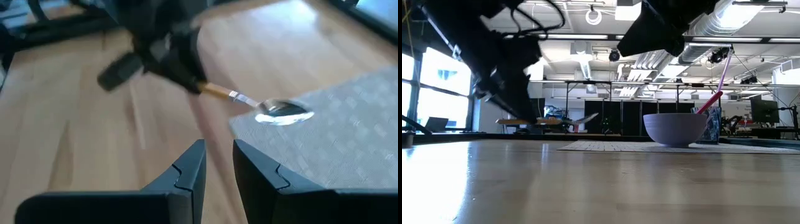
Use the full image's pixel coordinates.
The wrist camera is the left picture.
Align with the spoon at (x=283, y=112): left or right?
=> right
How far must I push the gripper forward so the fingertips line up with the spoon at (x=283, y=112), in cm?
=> about 19.4 cm
